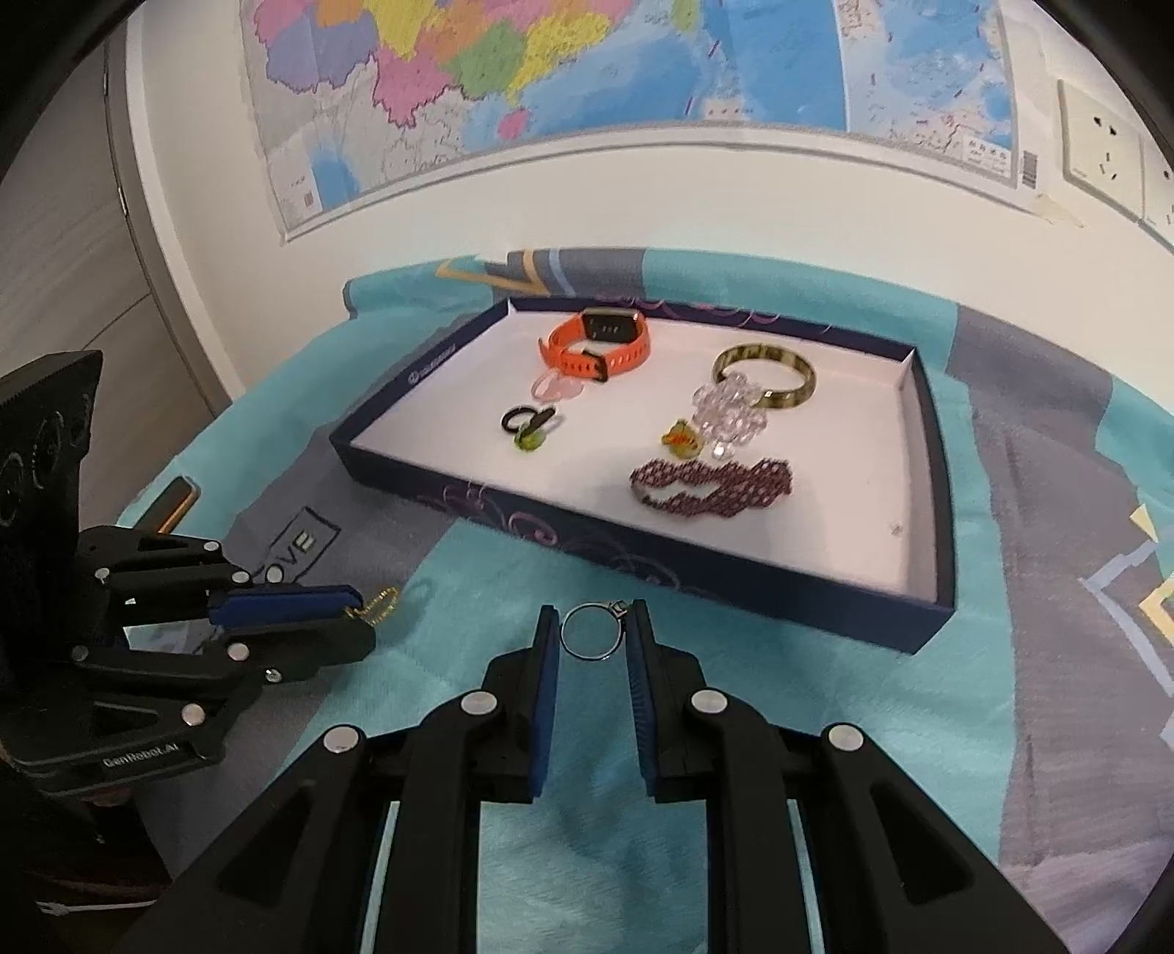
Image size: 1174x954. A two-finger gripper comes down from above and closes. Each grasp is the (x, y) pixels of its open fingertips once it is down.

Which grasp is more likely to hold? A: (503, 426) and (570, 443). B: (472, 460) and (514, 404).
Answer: A

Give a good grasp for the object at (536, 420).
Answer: [[511, 426], [562, 440]]

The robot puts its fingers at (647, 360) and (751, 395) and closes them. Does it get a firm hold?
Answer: No

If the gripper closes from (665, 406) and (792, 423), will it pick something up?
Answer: Yes

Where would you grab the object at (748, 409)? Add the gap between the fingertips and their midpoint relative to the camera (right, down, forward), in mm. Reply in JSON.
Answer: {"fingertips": [[667, 398], [792, 443]], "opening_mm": 72, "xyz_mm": [69, -45, 215]}

